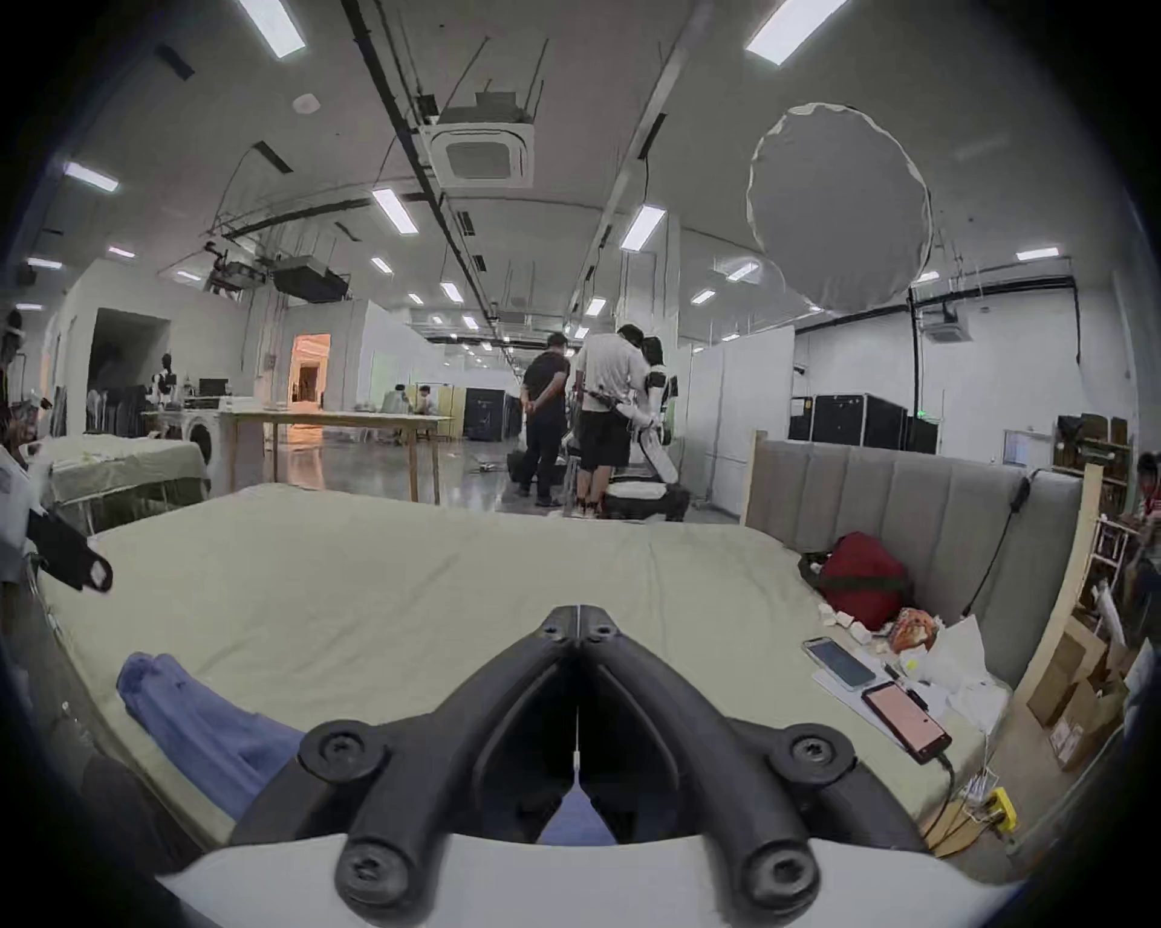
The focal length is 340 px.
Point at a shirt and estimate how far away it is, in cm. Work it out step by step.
Pixel: (614, 368)
Endpoints: (585, 375), (648, 365)
Apparent size = √((648 − 585)² + (375 − 365)²) = 64 px
True size ≈ 50.8 cm
Distance from the camera = focal length × true size / apparent size = 340 × 50.8 / 64 = 269.9 cm
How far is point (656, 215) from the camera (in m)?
3.350
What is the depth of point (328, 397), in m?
5.877
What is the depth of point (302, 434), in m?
5.888
